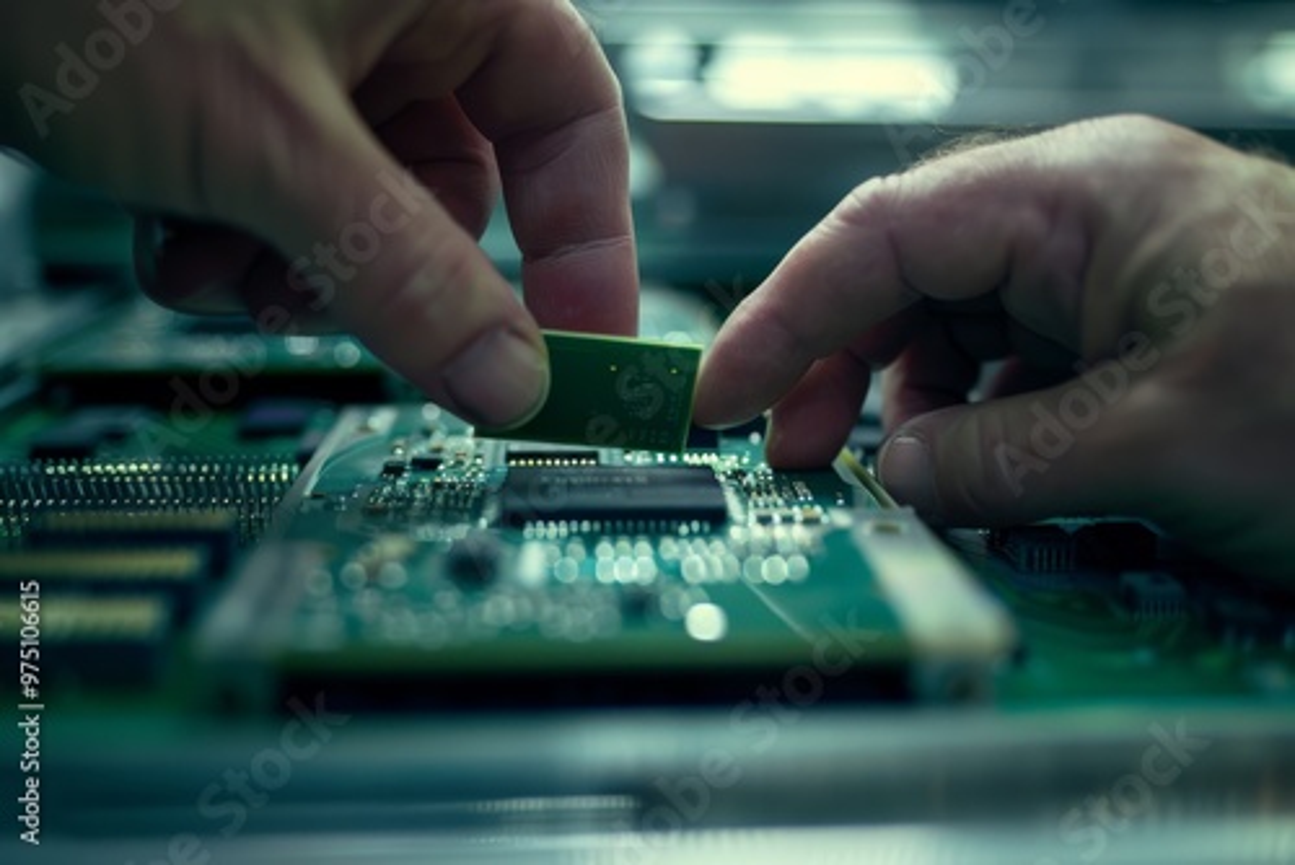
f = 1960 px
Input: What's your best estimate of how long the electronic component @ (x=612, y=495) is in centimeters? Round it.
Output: In the real world, the longest dimension of the electronic component @ (x=612, y=495) is about 4 centimetres.
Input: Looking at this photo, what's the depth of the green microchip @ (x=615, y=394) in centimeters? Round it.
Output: The camera is separated from the green microchip @ (x=615, y=394) by 34 centimetres.
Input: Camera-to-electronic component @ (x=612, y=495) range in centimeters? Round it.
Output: From the viewpoint of this photo, the electronic component @ (x=612, y=495) is 32 centimetres away.
